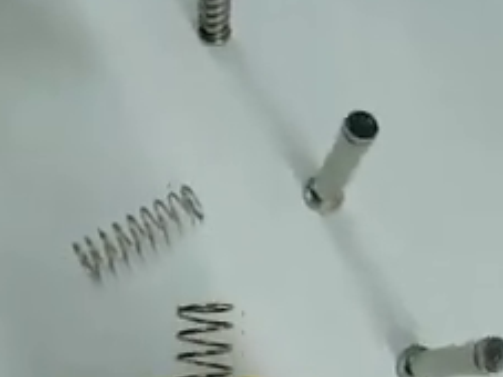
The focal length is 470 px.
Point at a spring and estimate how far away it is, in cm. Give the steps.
Location: (109, 249)
Endpoints: (83, 264), (198, 201)
Apparent span = √((198 - 83)² + (264 - 201)²) = 131 px
Real span ≈ 5.3 cm
Depth = focal length · real span / apparent span = 470 · 5.3 / 131 = 19.0 cm
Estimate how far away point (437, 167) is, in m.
0.195
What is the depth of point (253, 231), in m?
0.186
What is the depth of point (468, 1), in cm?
24.1
